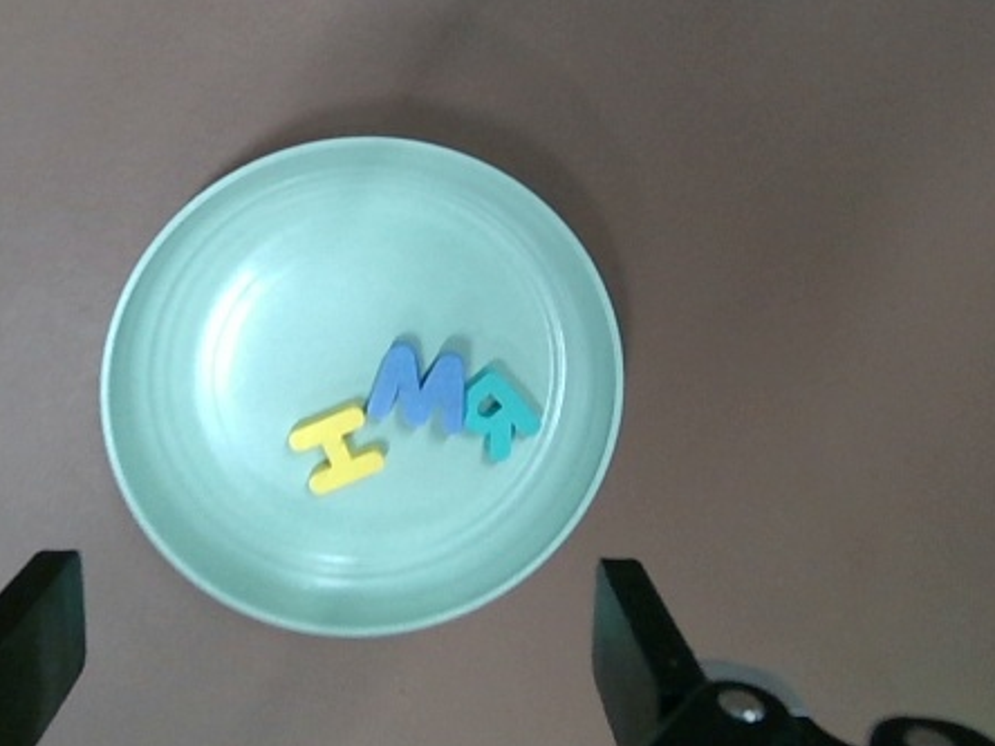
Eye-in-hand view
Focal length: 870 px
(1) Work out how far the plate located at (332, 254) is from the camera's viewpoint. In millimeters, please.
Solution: About 340 mm
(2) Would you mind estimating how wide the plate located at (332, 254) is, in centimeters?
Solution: About 19.8 cm
